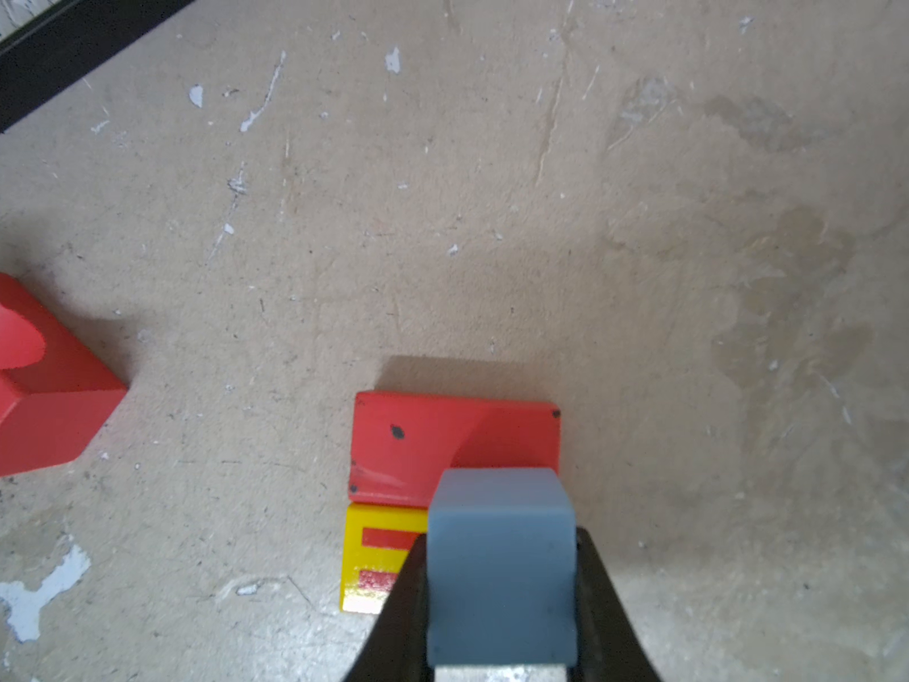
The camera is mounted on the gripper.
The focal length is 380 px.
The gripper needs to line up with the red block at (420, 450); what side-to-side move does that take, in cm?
1.9 centimeters to the left
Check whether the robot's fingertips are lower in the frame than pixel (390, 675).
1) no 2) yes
1
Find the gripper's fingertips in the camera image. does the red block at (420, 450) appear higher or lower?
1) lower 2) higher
2
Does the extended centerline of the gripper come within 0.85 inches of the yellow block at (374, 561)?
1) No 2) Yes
1
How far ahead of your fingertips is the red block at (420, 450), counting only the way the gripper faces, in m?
0.023 meters
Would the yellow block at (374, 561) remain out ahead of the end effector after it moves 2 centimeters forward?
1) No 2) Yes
1
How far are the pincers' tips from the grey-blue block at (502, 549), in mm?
19 millimeters
